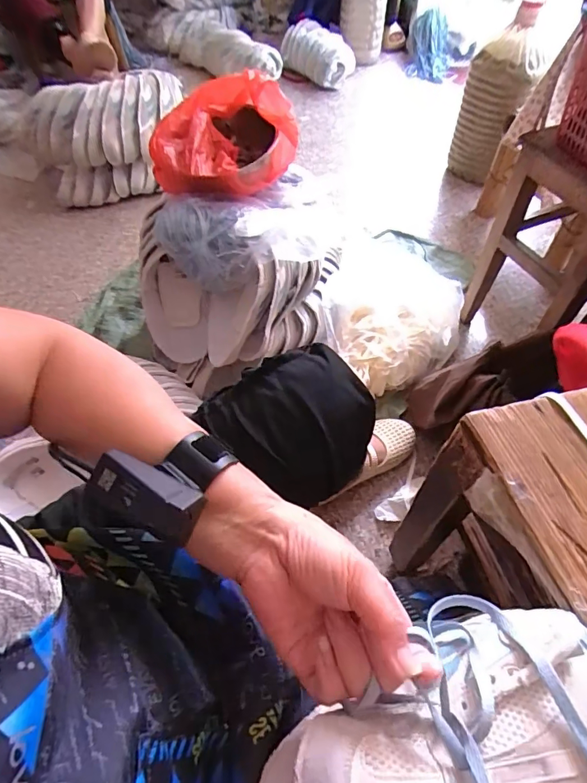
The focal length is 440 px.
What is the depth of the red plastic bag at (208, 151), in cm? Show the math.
Opposite edges: (150, 139), (298, 138)
Real size: about 26.2 cm
Apparent size = sqrt((298 - 150)^2 + (139 - 138)^2) = 148 px
Distance = focal length * real size / apparent size = 440 * 26.2 / 148 = 77.9 cm
